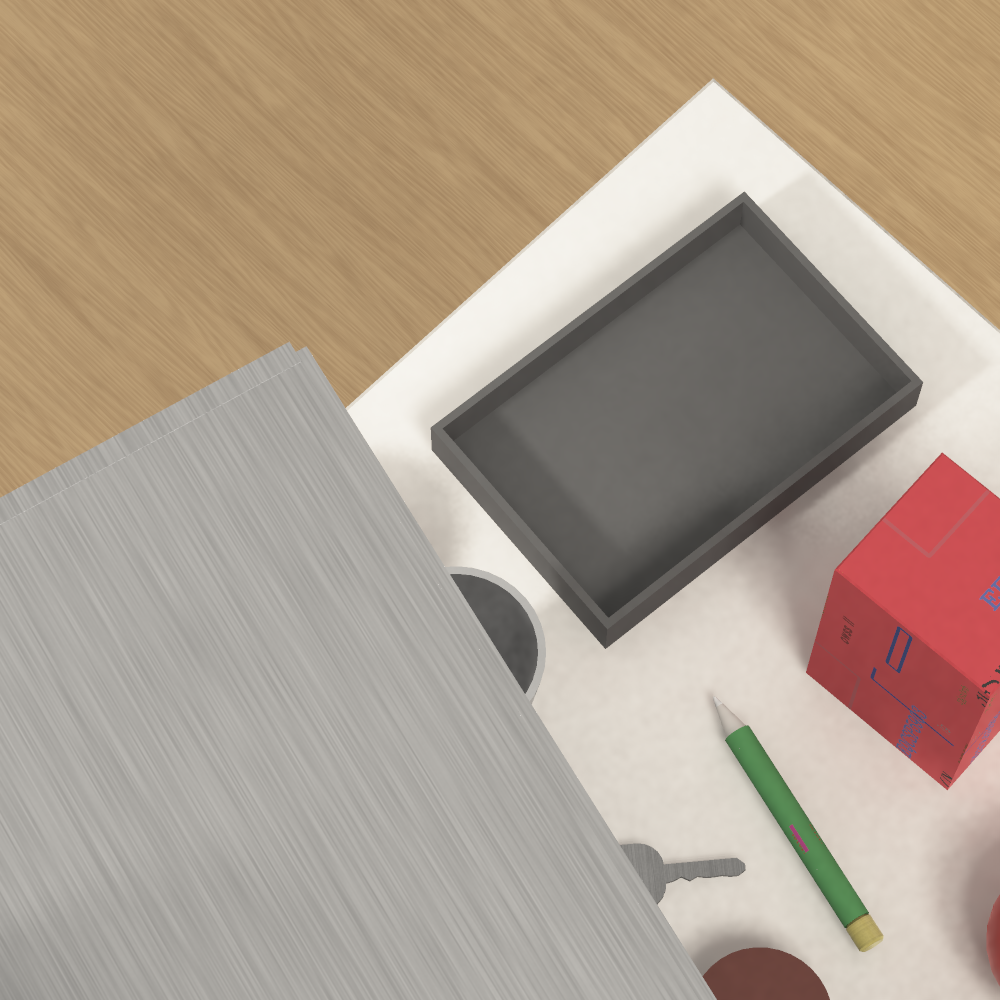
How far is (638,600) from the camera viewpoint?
131.2cm

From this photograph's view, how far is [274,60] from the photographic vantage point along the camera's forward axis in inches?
96.83

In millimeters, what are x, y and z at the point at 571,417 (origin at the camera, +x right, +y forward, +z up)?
(29, 1363, 34)

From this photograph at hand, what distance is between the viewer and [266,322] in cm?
238.4

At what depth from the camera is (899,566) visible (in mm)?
1212

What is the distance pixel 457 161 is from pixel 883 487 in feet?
3.666

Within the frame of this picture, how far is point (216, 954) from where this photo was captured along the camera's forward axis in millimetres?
857

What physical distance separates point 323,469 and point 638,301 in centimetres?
49.3

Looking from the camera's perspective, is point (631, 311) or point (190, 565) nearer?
point (190, 565)

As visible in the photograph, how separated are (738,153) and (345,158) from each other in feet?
3.439

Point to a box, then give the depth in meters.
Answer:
(921, 623), 1.204 meters

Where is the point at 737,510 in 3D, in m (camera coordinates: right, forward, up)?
(0.096, 1.348, -0.004)

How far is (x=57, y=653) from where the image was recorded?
2.908 ft

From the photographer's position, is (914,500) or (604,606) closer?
(914,500)

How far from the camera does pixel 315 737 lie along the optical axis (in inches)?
34.57

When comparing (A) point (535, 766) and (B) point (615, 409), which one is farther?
(B) point (615, 409)

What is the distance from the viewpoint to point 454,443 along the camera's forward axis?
1335mm

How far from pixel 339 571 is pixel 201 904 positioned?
0.322 feet
